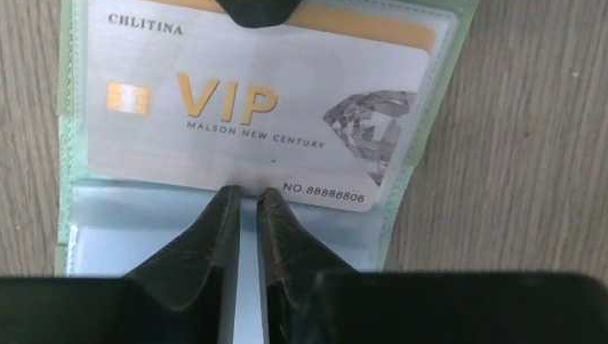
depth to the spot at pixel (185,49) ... 12.5 cm
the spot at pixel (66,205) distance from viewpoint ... 14.5 cm
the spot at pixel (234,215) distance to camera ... 12.9 cm
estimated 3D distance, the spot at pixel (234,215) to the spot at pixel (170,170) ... 2.6 cm
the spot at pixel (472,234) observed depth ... 17.1 cm
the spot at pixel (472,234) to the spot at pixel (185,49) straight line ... 11.1 cm
